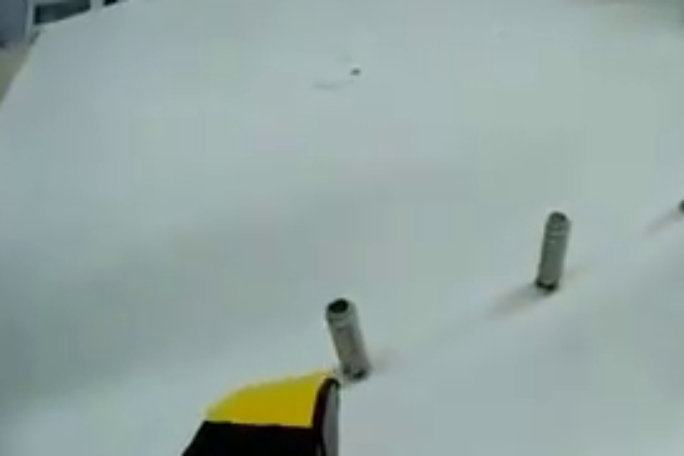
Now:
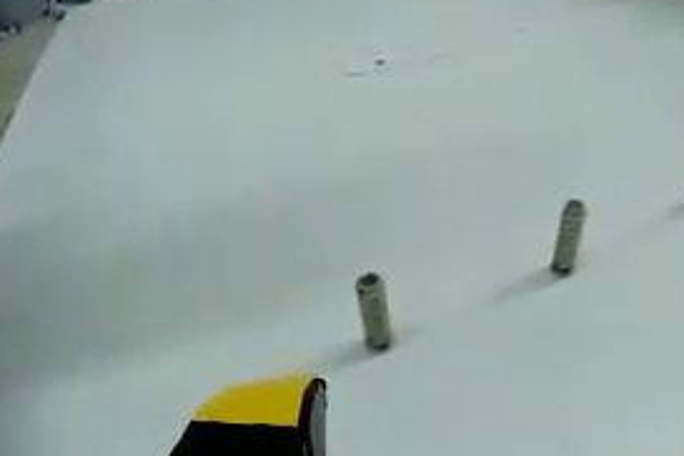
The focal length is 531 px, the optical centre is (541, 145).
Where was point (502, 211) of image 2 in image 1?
[483, 225]
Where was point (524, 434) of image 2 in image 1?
out of view
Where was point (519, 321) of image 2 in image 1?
[504, 342]
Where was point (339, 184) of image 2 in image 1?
[314, 201]
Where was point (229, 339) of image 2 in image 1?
[204, 368]
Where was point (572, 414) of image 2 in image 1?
[563, 439]
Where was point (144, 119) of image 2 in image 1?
[117, 138]
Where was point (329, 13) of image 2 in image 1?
[305, 24]
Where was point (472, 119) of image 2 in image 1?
[451, 128]
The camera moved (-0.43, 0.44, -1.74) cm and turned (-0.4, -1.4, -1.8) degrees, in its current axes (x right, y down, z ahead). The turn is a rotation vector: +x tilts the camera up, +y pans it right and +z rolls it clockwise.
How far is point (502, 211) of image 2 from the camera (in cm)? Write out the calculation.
Match in image 1: (483, 225)
Lens distortion: small
With the camera's turn undone = (483, 225) rotated by (0.4, 1.4, 1.8) degrees = (494, 219)
Shift in x = 494 - 502 = -8 px, too small to triangulate
Estimated depth: about 40.4 cm
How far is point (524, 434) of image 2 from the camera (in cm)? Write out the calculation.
Match in image 1: out of view, so can't triangulate
Estimated depth: about 25.1 cm
